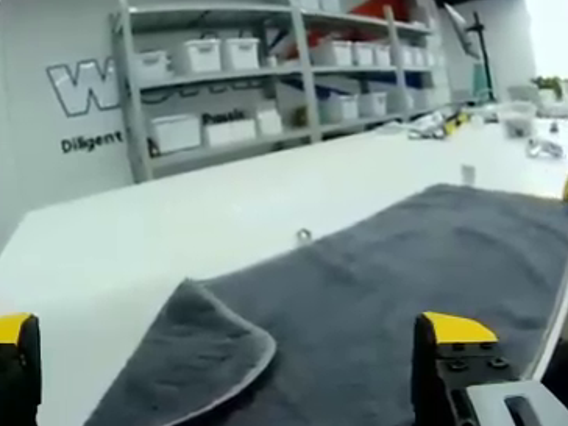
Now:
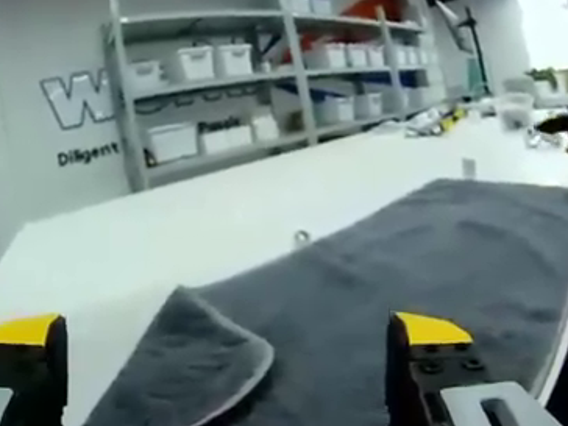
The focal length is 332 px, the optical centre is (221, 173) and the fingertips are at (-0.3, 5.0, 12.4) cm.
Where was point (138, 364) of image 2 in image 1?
[146, 353]
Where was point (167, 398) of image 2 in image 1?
[175, 385]
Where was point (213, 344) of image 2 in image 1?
[218, 335]
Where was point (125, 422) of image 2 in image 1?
[135, 407]
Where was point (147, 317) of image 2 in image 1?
[154, 308]
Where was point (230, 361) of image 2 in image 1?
[233, 352]
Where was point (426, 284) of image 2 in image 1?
[423, 287]
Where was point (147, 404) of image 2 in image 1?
[155, 391]
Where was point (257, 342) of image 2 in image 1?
[260, 335]
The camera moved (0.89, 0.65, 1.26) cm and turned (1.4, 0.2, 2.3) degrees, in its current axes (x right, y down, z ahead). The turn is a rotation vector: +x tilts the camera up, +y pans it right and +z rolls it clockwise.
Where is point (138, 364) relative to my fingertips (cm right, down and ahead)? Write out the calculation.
Same point in image 1: (146, 353)
Lens distortion: too large to triangulate
Depth by eye ≈ 22.8 cm
Right of the camera ≈ -6.7 cm
Down from the camera ≈ 15.3 cm
Offset = (right, down, depth) - fingertips = (-6.7, 15.3, 22.8) - (-0.3, 5.0, 12.4) = (-6.4, 10.3, 10.4) cm
Between the fingers? no
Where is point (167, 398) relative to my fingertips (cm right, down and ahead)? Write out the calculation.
Same point in image 1: (175, 385)
Lens distortion: too large to triangulate
Depth by eye ≈ 18.7 cm
Right of the camera ≈ -3.7 cm
Down from the camera ≈ 15.5 cm
Offset = (right, down, depth) - fingertips = (-3.7, 15.5, 18.7) - (-0.3, 5.0, 12.4) = (-3.4, 10.5, 6.3) cm
Between the fingers? no
